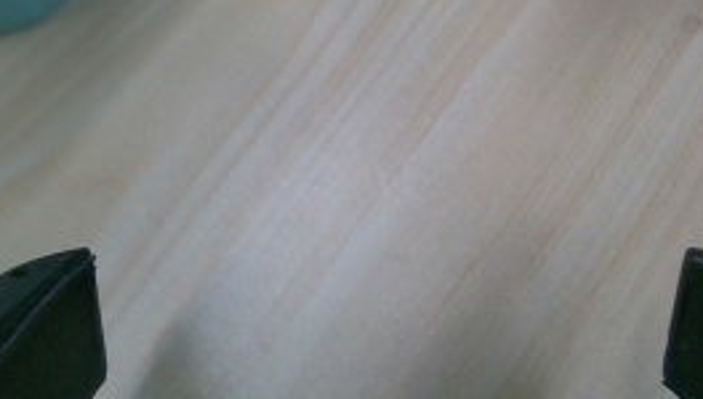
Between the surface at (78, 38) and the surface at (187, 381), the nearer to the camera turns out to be the surface at (187, 381).
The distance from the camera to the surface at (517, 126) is 0.14 m.
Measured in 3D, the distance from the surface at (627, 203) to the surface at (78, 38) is 0.14 m.
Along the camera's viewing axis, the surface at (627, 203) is 0.13 m out.
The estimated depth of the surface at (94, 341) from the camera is 0.08 m.
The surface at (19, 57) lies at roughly 0.14 m from the camera.
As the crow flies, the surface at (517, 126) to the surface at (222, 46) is 0.08 m.
